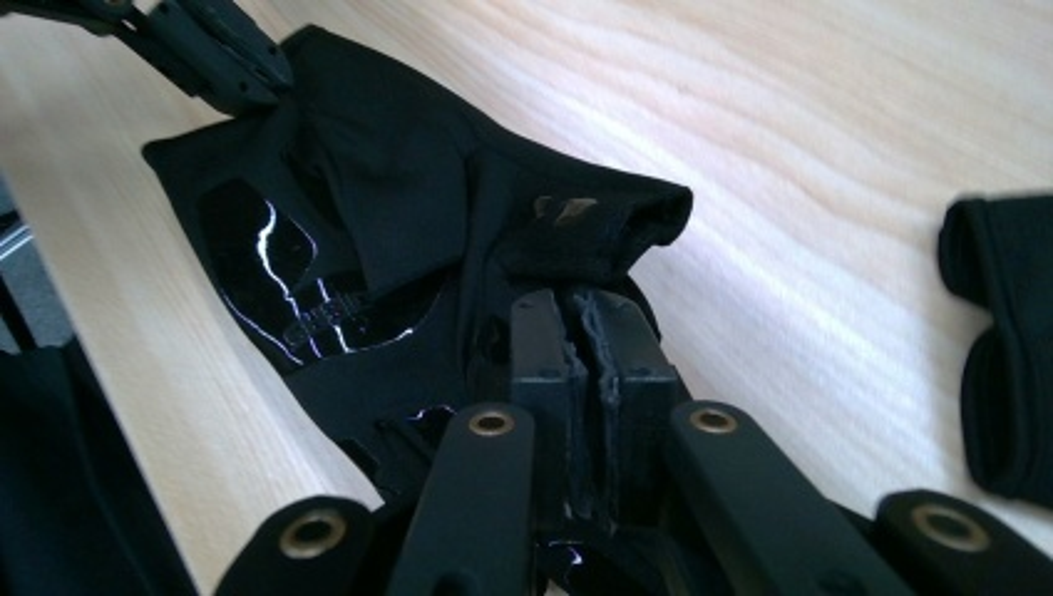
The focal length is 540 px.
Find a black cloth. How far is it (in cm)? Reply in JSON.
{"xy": [997, 237], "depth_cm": 14.6}
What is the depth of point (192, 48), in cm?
16.2
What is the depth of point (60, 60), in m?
0.278
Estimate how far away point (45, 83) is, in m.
0.273
